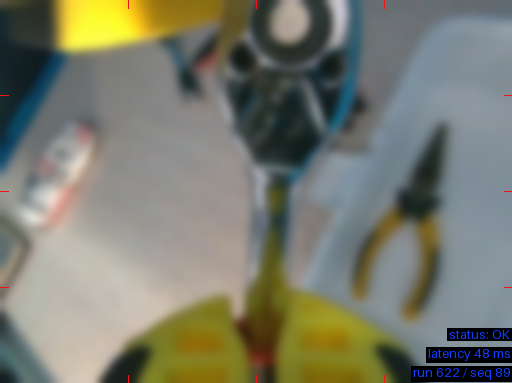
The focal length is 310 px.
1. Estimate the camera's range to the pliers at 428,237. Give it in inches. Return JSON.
{"result_in": 9.3}
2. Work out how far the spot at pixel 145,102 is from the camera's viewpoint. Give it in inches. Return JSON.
{"result_in": 17.3}
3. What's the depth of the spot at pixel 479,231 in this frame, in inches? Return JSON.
{"result_in": 9.2}
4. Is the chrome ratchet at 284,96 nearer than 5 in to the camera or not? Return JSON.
{"result": true}
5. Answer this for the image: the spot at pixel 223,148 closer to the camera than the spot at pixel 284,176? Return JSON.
{"result": false}
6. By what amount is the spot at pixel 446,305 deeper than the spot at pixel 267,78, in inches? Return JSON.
{"result_in": 6.4}
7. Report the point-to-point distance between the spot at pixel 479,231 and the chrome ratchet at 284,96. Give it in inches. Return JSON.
{"result_in": 9.4}
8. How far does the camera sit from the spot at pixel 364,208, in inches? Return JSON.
{"result_in": 10.2}
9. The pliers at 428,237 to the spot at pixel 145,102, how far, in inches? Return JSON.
{"result_in": 15.2}
